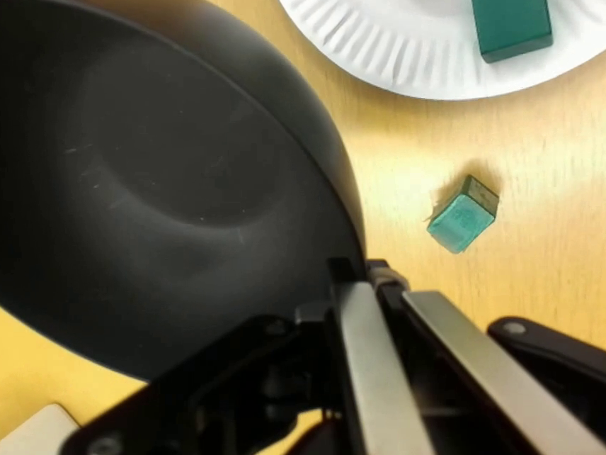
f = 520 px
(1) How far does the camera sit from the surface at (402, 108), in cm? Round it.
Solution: 33 centimetres.
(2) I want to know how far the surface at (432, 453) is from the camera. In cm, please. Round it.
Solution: 8 centimetres.
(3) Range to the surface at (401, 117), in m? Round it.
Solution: 0.33 metres.
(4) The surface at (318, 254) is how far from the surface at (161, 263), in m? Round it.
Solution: 0.08 metres.
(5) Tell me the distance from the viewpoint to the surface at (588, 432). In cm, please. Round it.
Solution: 8 centimetres.
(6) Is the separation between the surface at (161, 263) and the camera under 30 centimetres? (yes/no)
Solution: Yes.
